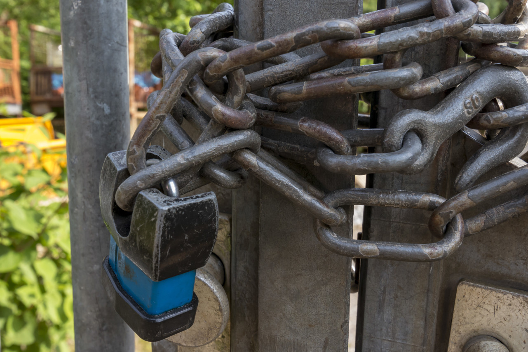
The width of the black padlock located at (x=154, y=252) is 0.06 m.
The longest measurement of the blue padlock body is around 0.05 m.
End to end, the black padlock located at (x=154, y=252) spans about 0.10 m.
